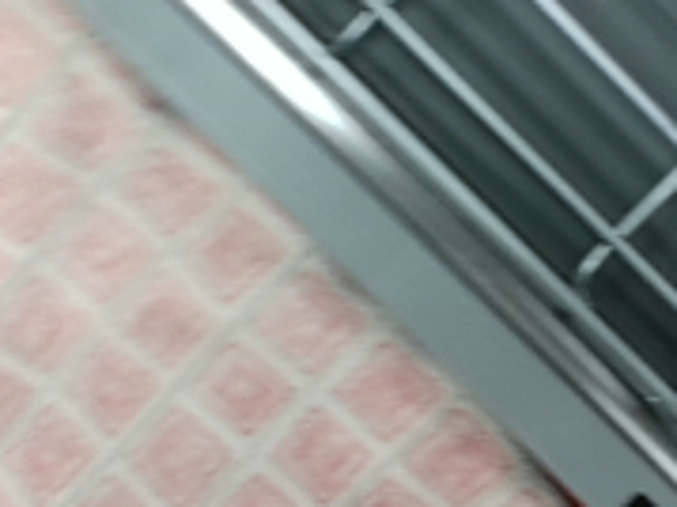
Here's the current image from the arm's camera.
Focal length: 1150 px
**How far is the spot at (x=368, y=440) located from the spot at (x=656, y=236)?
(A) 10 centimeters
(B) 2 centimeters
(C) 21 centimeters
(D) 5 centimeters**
(A)

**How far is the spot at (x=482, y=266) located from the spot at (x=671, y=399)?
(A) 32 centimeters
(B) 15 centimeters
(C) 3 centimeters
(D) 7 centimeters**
(D)

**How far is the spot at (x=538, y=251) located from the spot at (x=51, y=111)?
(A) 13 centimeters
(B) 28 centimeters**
(A)

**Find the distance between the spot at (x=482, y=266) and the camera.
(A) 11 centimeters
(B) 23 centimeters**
(B)

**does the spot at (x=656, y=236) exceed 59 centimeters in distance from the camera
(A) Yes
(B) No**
(B)

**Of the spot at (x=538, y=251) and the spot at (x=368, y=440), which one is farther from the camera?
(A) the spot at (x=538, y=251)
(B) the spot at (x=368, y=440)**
(A)

